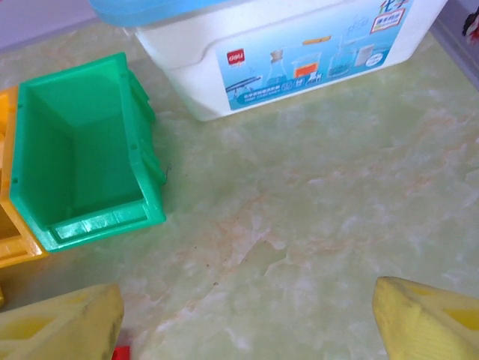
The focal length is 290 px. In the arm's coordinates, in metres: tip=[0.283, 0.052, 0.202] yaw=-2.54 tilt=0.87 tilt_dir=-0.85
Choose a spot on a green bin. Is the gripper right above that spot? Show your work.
Green bin: at (83, 150)
Where the gripper would land: (279, 306)
Error right in the image ≈ -0.227 m
Error up in the image ≈ 0.183 m
Image right, in the arm's axes = (cos(yaw), sin(yaw)) = (cos(-2.54), sin(-2.54)) = (-0.824, -0.566)
Image up, in the arm's axes = (-sin(yaw), cos(yaw)) = (0.566, -0.824)
Move = error right · image right + error up · image up = -0.227 · (-0.824, -0.566) + 0.183 · (0.566, -0.824) = (0.291, -0.022) m
Target = tip + move = (0.283, 0.052) + (0.291, -0.022) = (0.574, 0.030) m
Length of the move = √(0.291² + (-0.022)²) = 0.292 m
Lined up (within 0.02 m)? 0.292 ≥ 0.02, so no
